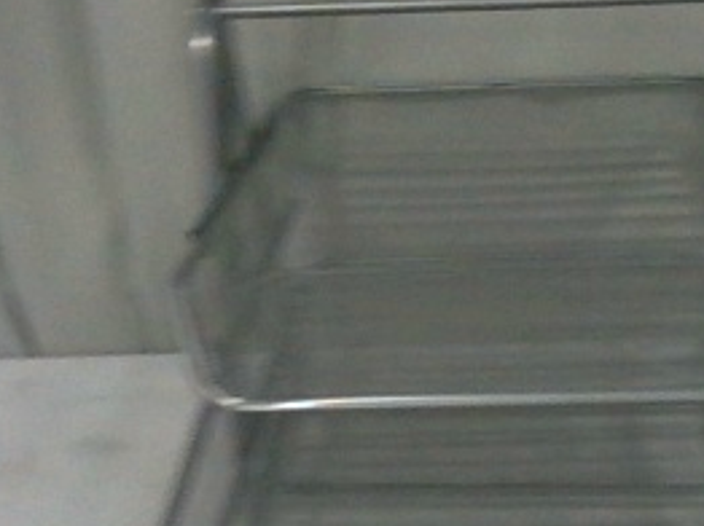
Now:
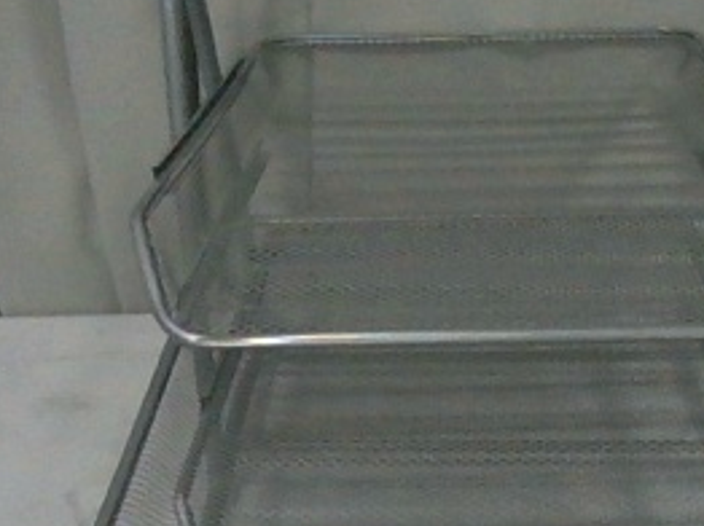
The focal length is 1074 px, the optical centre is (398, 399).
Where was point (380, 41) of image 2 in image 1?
[407, 90]
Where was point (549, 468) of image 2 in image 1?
[575, 513]
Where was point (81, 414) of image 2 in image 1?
[118, 457]
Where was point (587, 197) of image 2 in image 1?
[611, 238]
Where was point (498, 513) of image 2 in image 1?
out of view
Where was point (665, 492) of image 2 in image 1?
out of view
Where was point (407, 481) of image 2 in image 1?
out of view
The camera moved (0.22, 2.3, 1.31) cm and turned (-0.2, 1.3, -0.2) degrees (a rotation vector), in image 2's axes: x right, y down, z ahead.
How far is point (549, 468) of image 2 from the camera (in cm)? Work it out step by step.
Same point in image 1: (575, 513)
Lens distortion: small
With the camera's turn undone = (575, 513) rotated by (0.2, -1.3, 0.2) degrees = (550, 509)
Shift in y = 509 - 468 = 41 px
Pixels from centre = 509 - 399 = 110 px
Depth = (focal length * move down - pixels from centre * move ahead) / shift = (1074 * 2.3 - 110 * 1.31) / 41 = (2470.2 - 144.1) / 41 = 2326.1 / 41 = 56.7 cm
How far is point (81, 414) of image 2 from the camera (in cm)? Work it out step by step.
Same point in image 1: (118, 457)
Lens distortion: small
With the camera's turn undone = (118, 457) rotated by (0.2, -1.3, 0.2) degrees = (92, 453)
Shift in y = 453 - 414 = 39 px
Pixels from centre = 453 - 399 = 54 px
Depth = (focal length * move down - pixels from centre * move ahead) / shift = (1074 * 2.3 - 54 * 1.31) / 39 = (2470.2 - 70.74) / 39 = 2399.46 / 39 = 61.5 cm
